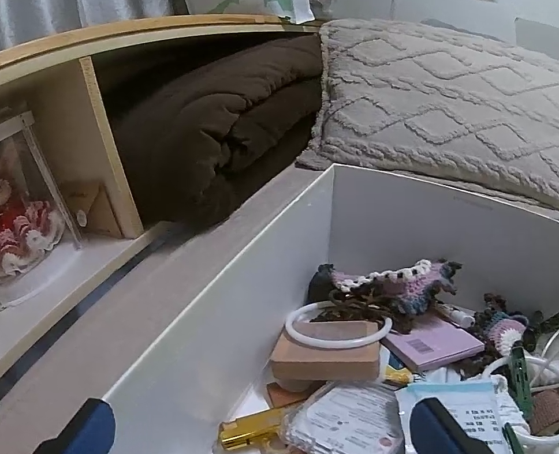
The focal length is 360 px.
What's the z-distance of the surface at x=174, y=157 from the camera?
=> Measured from the camera, the surface at x=174, y=157 is 0.422 m away.
What's the z-distance of the surface at x=464, y=363 from the camera?
=> Measured from the camera, the surface at x=464, y=363 is 0.222 m away.
What's the z-distance of the surface at x=263, y=296 from the camera?
=> Measured from the camera, the surface at x=263, y=296 is 0.223 m away.
What's the z-distance of the surface at x=120, y=236 from the camera?
=> Measured from the camera, the surface at x=120, y=236 is 0.448 m away.
What's the z-distance of the surface at x=540, y=341 from the camera?
=> Measured from the camera, the surface at x=540, y=341 is 0.225 m away.
